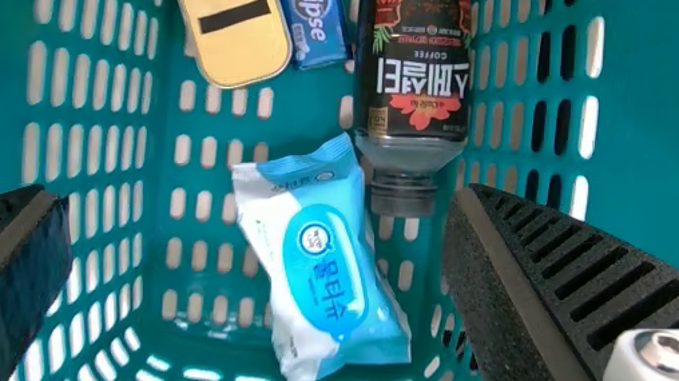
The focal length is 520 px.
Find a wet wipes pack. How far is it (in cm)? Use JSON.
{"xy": [338, 316], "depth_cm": 30.8}
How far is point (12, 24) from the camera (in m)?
0.20
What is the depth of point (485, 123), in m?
0.29
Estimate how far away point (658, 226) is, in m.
0.18
